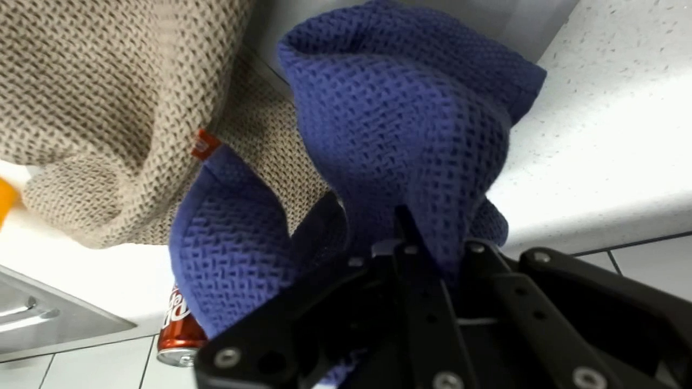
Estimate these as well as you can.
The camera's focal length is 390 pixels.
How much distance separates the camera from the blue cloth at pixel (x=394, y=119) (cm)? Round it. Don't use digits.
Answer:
fourteen centimetres
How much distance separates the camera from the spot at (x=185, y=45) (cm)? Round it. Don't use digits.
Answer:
seventeen centimetres
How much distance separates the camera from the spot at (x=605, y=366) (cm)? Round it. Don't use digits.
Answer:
seven centimetres
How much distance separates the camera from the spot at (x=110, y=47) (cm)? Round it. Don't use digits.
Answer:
nineteen centimetres
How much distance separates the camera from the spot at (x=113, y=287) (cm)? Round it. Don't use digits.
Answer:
forty-six centimetres
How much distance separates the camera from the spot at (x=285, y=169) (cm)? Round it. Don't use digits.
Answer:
twenty-eight centimetres
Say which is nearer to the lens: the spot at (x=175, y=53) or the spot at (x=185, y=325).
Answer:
the spot at (x=175, y=53)
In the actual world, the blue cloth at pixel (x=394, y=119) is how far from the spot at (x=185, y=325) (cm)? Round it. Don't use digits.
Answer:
twenty-eight centimetres
